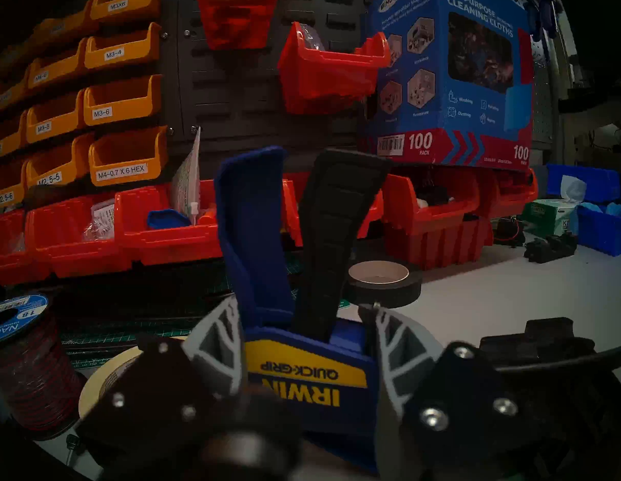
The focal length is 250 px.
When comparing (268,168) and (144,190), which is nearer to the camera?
(268,168)

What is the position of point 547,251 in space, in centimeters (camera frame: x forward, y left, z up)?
(35.0, -39.2, -2.0)

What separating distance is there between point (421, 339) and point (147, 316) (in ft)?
1.018

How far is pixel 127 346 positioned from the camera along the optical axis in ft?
0.758

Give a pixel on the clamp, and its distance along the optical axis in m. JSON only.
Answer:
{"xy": [307, 374], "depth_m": 0.101}

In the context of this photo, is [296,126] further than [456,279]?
Yes

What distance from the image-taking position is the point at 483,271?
357mm

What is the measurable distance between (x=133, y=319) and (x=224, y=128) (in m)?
0.295

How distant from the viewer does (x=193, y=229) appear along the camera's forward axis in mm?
221

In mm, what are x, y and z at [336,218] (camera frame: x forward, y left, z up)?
(91, -10, 8)

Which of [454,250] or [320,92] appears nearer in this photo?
[320,92]

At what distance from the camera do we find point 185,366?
0.071 metres

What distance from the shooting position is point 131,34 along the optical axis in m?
0.284

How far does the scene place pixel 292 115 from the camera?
39.1 centimetres

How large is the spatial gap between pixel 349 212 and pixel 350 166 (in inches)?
0.65

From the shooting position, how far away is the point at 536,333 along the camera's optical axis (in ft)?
0.442

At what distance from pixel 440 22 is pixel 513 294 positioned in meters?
0.324

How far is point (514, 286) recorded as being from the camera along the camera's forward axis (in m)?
0.302
